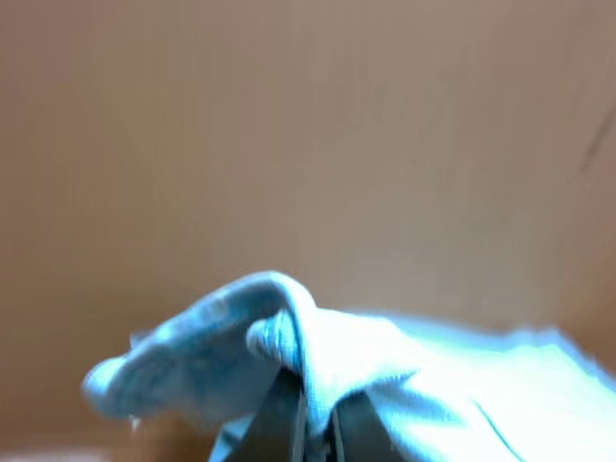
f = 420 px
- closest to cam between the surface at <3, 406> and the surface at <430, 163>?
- the surface at <430, 163>
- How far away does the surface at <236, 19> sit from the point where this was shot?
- 36.7 cm
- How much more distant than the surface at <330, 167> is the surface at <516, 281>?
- 15.0 cm
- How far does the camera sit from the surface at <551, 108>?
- 45.7 cm
